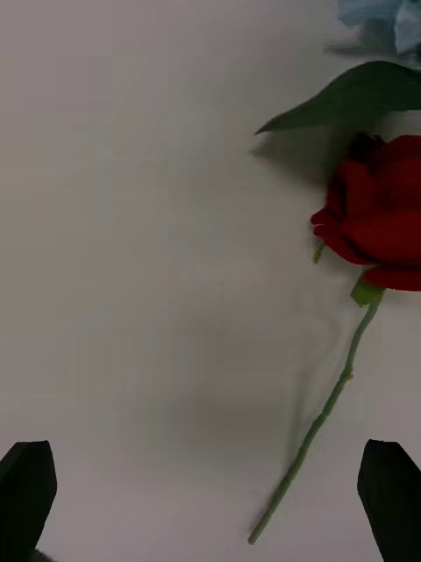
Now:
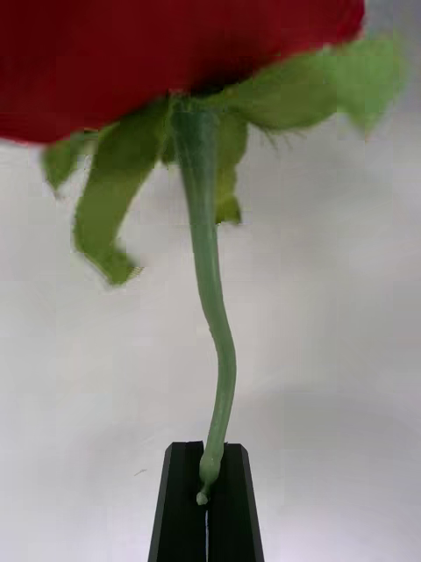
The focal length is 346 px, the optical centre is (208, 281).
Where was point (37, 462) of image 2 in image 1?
[170, 400]
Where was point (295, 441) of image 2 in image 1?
[358, 410]
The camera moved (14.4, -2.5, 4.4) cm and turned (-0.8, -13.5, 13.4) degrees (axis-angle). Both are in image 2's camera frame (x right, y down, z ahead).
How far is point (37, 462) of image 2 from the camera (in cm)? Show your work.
Match in image 1: (170, 400)
Lens distortion: small
Corrected for the turn = (170, 400) rotated by (0.8, 13.5, -13.4) degrees = (280, 392)
Shift in x = 280 - 37 = 243 px
Pixels from centre = 280 - 208 = 72 px
Depth = (focal length × move right - pixels from centre × move ahead) / shift = (346 × 14.4 - 72 × 4.4) / 243 = (4982.4 - 316.8) / 243 = 4665.6 / 243 = 19.2 cm
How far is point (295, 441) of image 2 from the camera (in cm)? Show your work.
Match in image 1: (358, 410)
Lens distortion: small
Corrected for the turn = (358, 410) rotated by (0.8, 13.5, -13.4) degrees = (498, 370)
Shift in x = 498 - 295 = 203 px
Pixels from centre = 498 - 208 = 290 px
Depth = (focal length × move right - pixels from centre × move ahead) / shift = (346 × 14.4 - 290 × 4.4) / 203 = (4982.4 - 1276) / 203 = 3706.4 / 203 = 18.3 cm
